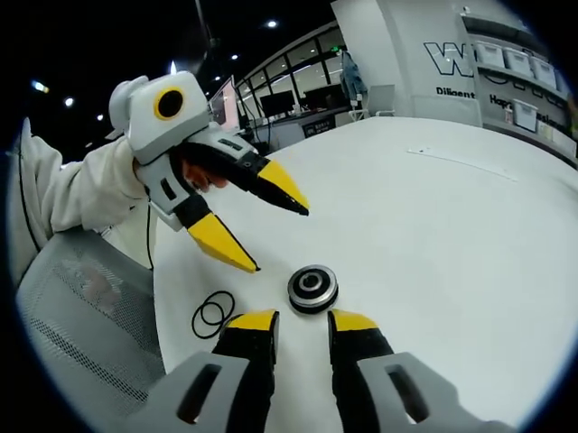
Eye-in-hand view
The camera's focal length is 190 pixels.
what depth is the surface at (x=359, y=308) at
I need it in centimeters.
13.7

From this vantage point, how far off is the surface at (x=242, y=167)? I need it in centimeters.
13.6

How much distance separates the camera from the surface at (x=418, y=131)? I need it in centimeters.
52.3

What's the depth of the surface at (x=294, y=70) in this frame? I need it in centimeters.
332.8

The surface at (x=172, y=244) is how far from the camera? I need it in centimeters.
31.4

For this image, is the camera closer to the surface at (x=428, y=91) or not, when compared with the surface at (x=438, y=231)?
no

